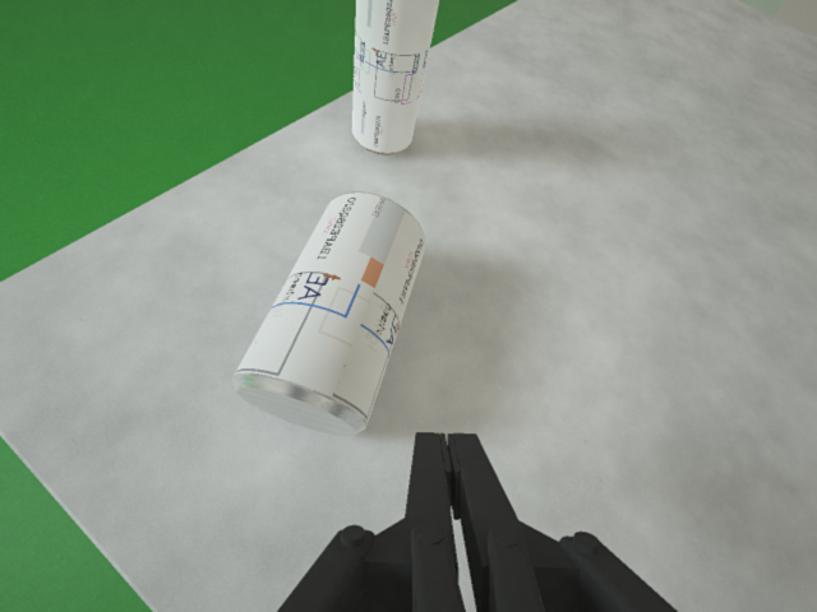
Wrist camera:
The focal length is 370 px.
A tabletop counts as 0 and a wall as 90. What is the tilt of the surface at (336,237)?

22°

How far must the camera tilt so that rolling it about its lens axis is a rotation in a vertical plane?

59°

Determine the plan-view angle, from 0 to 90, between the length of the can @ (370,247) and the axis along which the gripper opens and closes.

76°

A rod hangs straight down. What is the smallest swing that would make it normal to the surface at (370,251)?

13°

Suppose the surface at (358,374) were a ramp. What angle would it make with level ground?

43°

